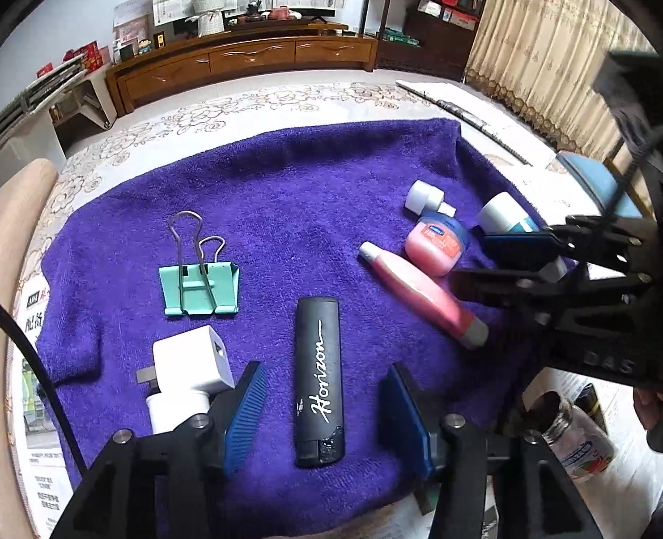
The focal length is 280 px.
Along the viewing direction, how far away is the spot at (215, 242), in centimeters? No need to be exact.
approximately 16 cm
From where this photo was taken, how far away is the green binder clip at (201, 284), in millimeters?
approximately 128 mm
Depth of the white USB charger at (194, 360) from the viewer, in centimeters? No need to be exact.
approximately 10 cm
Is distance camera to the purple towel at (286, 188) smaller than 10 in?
yes
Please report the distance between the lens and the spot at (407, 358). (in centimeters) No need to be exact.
approximately 13 cm
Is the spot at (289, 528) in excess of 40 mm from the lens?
yes
